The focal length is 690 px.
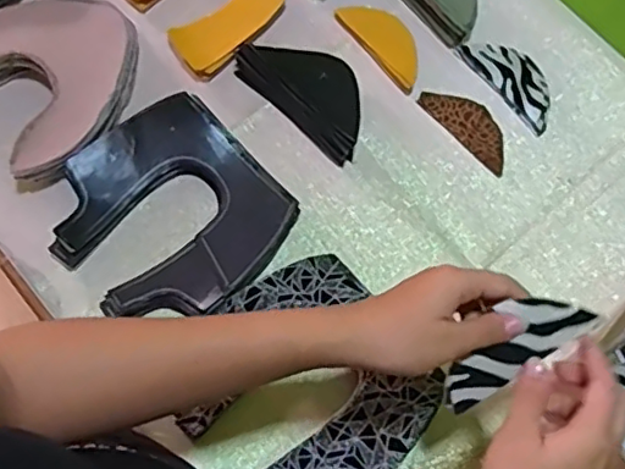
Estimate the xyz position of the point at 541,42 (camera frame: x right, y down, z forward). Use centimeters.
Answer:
(23.5, -19.8, 71.4)

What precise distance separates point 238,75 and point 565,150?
33.1cm

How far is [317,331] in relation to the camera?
15.89 inches

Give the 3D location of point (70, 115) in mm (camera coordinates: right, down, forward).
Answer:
(-215, -106, 611)

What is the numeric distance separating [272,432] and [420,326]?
0.229 meters

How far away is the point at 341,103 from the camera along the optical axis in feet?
2.141

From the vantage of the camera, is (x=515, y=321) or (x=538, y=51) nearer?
(x=515, y=321)

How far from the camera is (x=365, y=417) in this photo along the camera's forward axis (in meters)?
0.565

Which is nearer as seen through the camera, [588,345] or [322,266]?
[588,345]

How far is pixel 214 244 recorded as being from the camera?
0.604 meters

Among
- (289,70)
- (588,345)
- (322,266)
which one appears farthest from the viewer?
(289,70)

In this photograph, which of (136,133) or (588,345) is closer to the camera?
(588,345)

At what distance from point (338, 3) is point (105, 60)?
0.254m

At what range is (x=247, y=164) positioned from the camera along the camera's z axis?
62.2cm

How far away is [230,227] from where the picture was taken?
60.8cm

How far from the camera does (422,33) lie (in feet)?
2.308

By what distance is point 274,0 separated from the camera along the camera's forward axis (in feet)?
2.251

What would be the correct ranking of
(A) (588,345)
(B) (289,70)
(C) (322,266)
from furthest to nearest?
(B) (289,70) > (C) (322,266) > (A) (588,345)

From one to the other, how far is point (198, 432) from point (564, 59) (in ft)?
1.676

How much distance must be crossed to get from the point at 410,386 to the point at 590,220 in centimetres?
24.8

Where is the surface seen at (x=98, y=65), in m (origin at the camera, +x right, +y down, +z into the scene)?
(-0.194, -0.153, 0.624)

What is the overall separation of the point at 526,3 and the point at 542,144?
6.41 inches

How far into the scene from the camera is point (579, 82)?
70.4 centimetres
